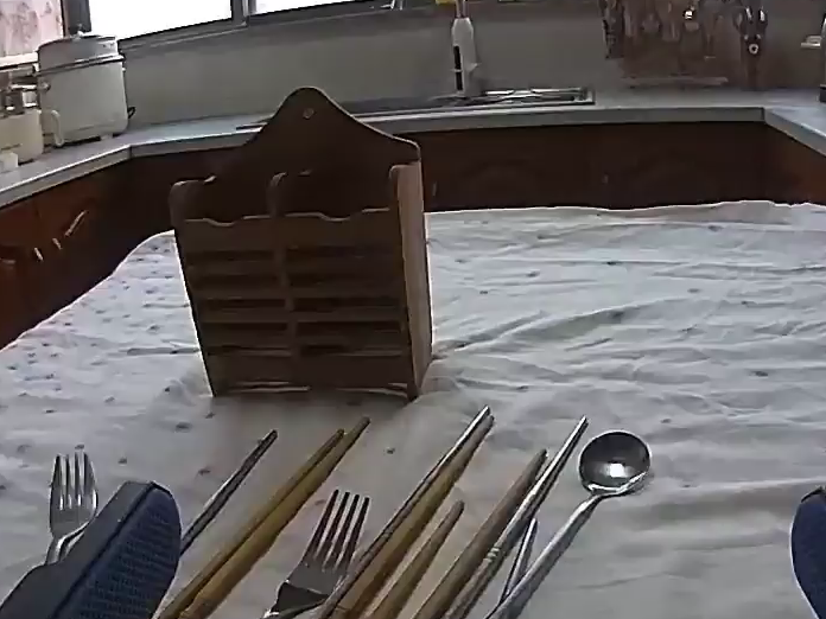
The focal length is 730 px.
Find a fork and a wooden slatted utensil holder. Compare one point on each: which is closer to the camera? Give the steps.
Fork: at (306, 587), depth ≈ 27.9 cm
Wooden slatted utensil holder: at (300, 249), depth ≈ 42.1 cm
Compare the depths: 27.9 < 42.1
Answer: fork
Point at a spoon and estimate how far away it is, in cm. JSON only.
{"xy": [617, 464], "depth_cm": 34.6}
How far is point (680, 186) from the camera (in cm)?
145.0
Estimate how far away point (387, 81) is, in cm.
207.0
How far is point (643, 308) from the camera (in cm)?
54.5
